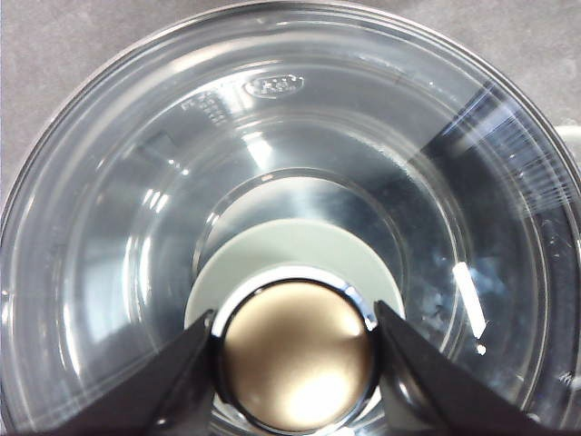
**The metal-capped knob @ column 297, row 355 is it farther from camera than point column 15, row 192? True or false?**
False.

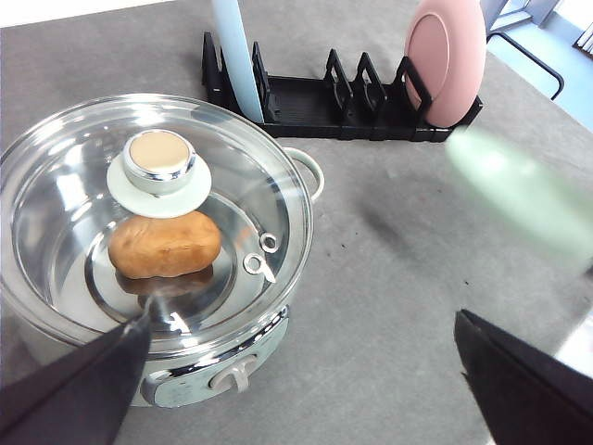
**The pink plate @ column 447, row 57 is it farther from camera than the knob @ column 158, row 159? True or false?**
True.

